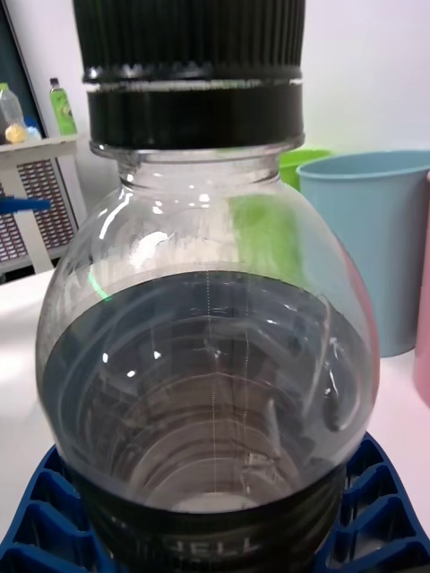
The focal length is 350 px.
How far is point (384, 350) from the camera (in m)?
0.417
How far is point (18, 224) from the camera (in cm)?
136.0
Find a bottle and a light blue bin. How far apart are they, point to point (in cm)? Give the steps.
Bottle: pixel (58, 98), depth: about 135.7 cm
Light blue bin: pixel (381, 211), depth: about 34.1 cm
Offset across the image: about 101.2 cm
Depth offset = 135.7 - 34.1 = 101.6 cm
Straight-line distance = sqrt(offset across the image^2 + depth offset^2) = sqrt(101.2^2 + 101.6^2) = 143.4 cm
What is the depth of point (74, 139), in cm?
137.2
